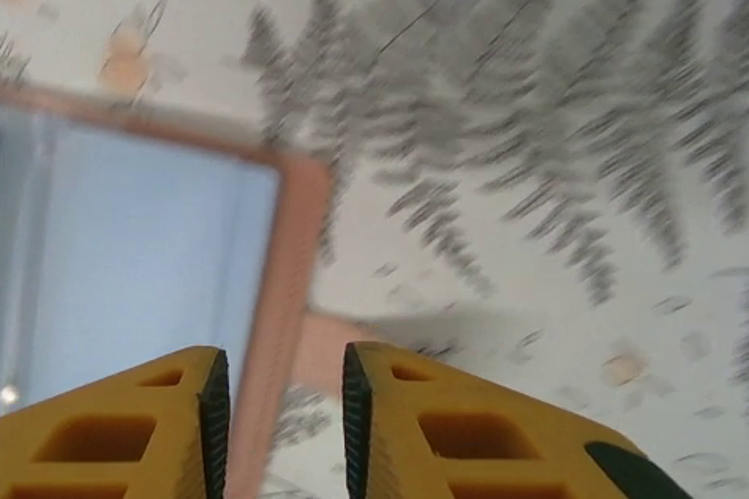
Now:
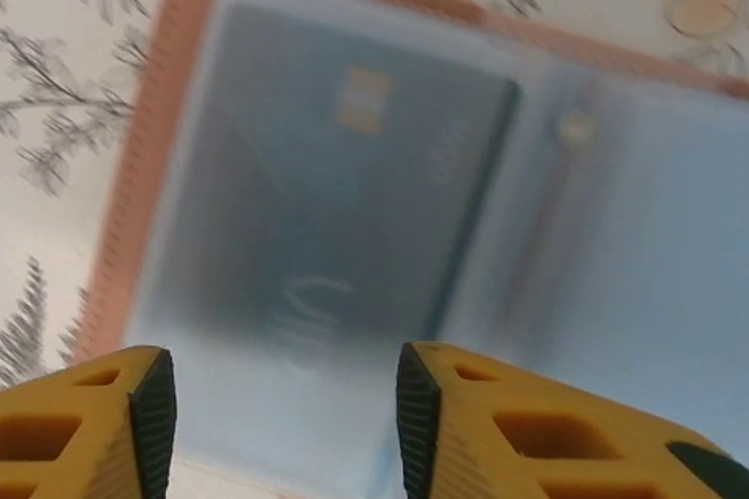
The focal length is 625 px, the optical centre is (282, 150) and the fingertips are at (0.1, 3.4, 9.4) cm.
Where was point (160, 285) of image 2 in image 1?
out of view
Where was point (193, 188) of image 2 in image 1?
out of view
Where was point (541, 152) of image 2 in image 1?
[20, 172]
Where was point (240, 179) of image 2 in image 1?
out of view
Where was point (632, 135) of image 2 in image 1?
[74, 158]
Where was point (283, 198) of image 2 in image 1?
out of view
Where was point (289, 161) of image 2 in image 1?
out of view
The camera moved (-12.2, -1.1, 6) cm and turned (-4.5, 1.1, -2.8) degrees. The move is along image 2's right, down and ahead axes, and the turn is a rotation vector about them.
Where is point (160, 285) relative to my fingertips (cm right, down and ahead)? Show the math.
Match in image 1: out of view, so can't triangulate
Depth by eye ~ 12.5 cm
Right of the camera = (x - centre x) * depth / focal length = (160 - 282) * 12.5 / 625 = -2.4 cm
Down from the camera = (y - centre y) * depth / focal length = (285 - 150) * 12.5 / 625 = 2.7 cm
Offset = (right, down, depth) - fingertips = (-2.4, 2.7, 12.5) - (0.1, 3.4, 9.4) = (-2.5, -0.7, 3.1) cm
Would the fingertips close on that exact spot? no
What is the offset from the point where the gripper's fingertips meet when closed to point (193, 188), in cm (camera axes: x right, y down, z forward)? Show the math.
Match in image 1: out of view, so can't triangulate
Depth by eye ~ 12.1 cm
Right of the camera = (x - centre x) * depth / focal length = (193 - 282) * 12.1 / 625 = -1.7 cm
Down from the camera = (y - centre y) * depth / focal length = (188 - 150) * 12.1 / 625 = 0.7 cm
Offset = (right, down, depth) - fingertips = (-1.7, 0.7, 12.1) - (0.1, 3.4, 9.4) = (-1.8, -2.7, 2.7) cm
Would the fingertips close on that exact spot? no
